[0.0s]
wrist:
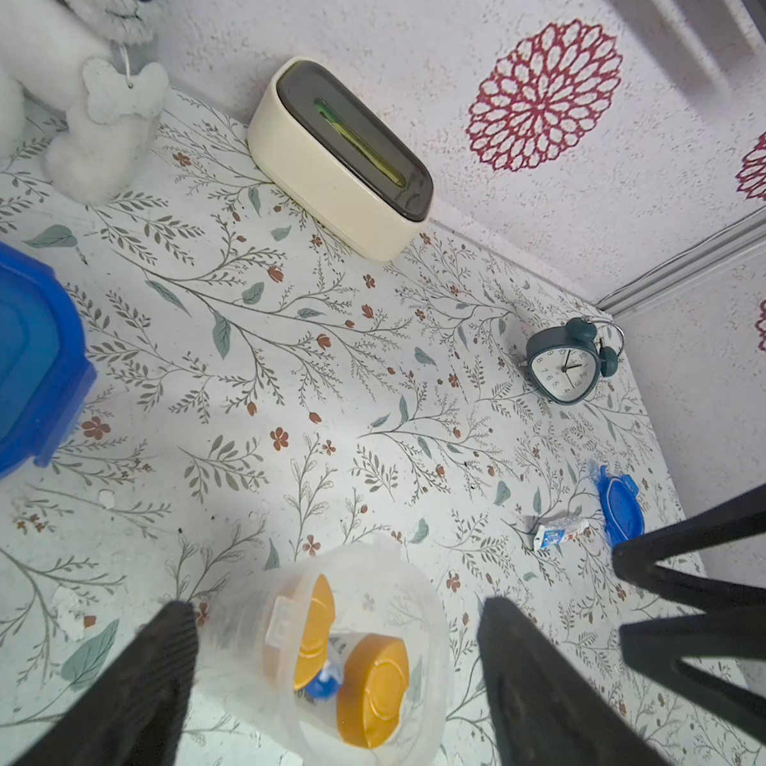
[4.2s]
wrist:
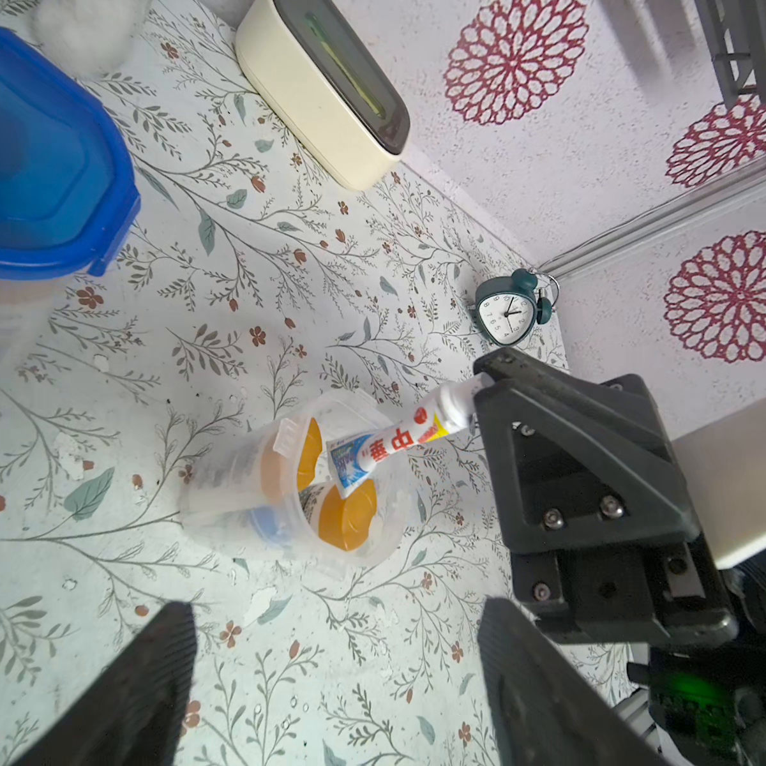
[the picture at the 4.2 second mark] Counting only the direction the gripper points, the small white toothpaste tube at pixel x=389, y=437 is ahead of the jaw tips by 8.7 cm.
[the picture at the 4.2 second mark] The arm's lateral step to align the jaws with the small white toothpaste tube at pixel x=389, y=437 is 1.7 cm right.
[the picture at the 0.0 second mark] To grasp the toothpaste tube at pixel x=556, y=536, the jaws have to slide right.
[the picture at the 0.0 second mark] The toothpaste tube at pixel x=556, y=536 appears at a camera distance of 45.1 cm.
